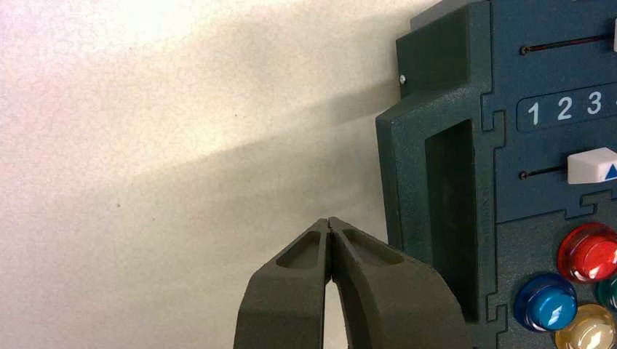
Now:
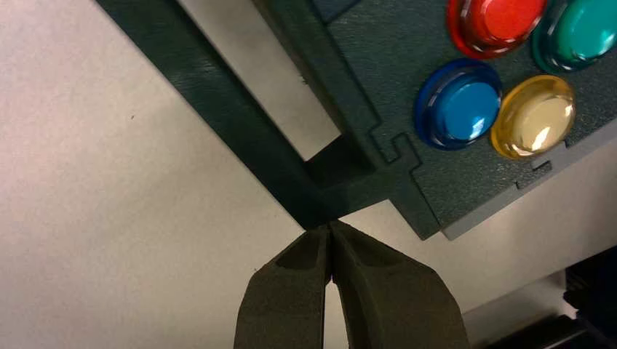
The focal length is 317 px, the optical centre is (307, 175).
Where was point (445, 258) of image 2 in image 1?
out of view
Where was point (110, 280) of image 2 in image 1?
out of view
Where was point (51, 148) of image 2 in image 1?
hidden
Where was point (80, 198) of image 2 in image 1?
hidden
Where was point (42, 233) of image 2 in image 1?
hidden
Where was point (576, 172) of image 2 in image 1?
out of view
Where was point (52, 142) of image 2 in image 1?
hidden
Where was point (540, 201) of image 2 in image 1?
out of view
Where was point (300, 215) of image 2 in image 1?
moved
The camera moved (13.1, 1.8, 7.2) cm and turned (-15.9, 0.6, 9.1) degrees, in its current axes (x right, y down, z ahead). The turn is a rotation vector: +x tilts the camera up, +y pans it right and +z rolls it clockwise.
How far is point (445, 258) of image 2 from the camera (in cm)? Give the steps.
Same point in image 1: out of view, so can't triangulate
Estimated depth ≈ 27.8 cm
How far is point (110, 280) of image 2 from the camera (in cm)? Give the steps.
Same point in image 1: out of view, so can't triangulate
Estimated depth ≈ 22.3 cm
